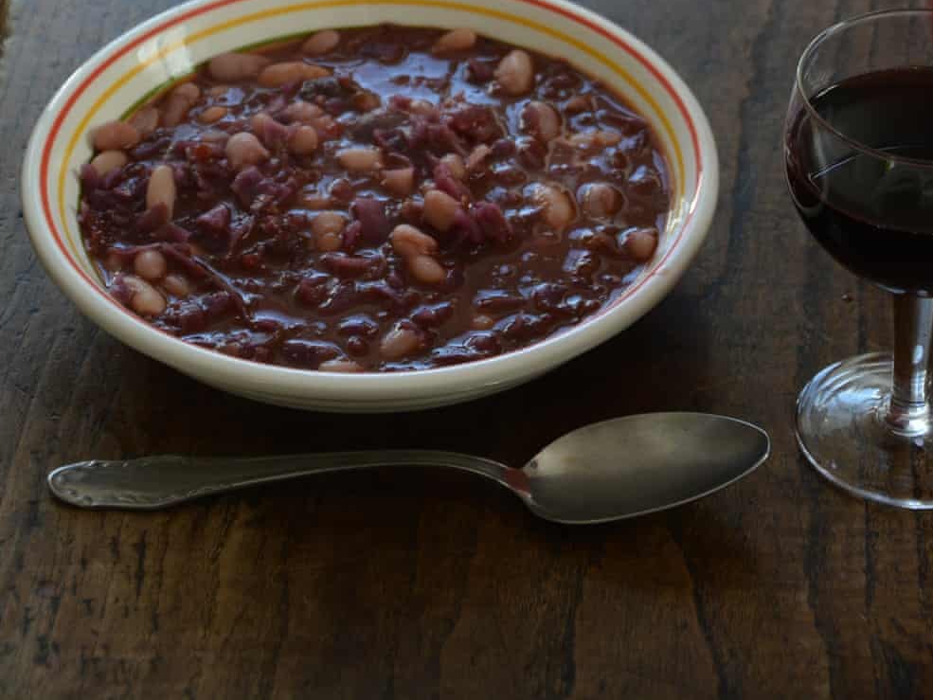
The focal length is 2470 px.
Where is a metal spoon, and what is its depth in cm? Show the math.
Position in the image: (546, 481)
Opposite edges: (52, 481), (762, 458)
Span in pixels = √((762 - 52)² + (481 - 458)²) = 710 px
Physical span ≈ 19.7 cm
Distance = focal length · physical span / span in pixels = 2470 · 19.7 / 710 = 68.5 cm
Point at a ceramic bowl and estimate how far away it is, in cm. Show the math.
Position in the image: (341, 9)
Opposite edges: (26, 169), (712, 151)
Span in pixels = √((712 - 26)² + (169 - 151)²) = 686 px
Physical span ≈ 21.1 cm
Distance = focal length · physical span / span in pixels = 2470 · 21.1 / 686 = 76.0 cm
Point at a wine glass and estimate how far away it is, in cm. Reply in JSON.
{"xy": [923, 231], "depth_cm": 63.2}
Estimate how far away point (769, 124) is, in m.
0.81
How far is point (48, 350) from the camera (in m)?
0.73
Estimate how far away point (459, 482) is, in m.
0.69
